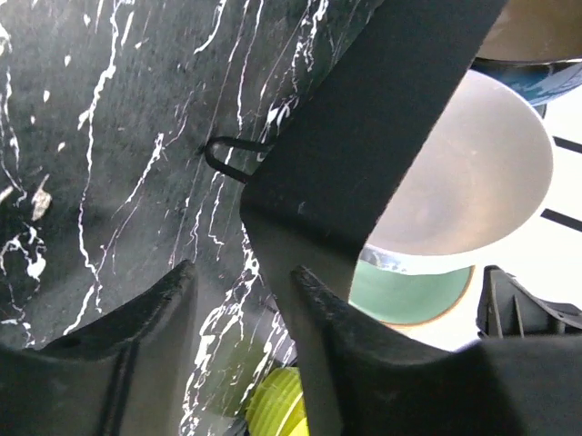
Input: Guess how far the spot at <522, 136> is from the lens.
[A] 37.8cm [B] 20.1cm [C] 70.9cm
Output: [B] 20.1cm
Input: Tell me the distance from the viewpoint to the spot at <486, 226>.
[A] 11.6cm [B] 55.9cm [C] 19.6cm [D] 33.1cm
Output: [C] 19.6cm
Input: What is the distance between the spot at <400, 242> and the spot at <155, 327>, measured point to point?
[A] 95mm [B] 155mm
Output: [B] 155mm
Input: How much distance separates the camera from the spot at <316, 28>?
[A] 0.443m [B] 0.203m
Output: [B] 0.203m
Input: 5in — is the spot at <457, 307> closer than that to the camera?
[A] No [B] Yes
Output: [A] No
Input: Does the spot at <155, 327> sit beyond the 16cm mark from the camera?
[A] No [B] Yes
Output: [A] No
